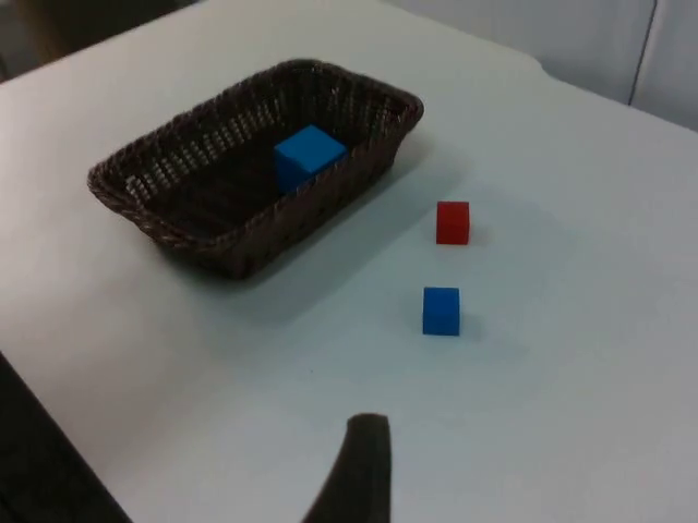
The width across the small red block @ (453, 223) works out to 29 millimetres.
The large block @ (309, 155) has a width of 63 millimetres.
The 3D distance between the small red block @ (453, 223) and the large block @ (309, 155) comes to 145 millimetres.
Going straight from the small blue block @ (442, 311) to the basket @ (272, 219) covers 155 millimetres.
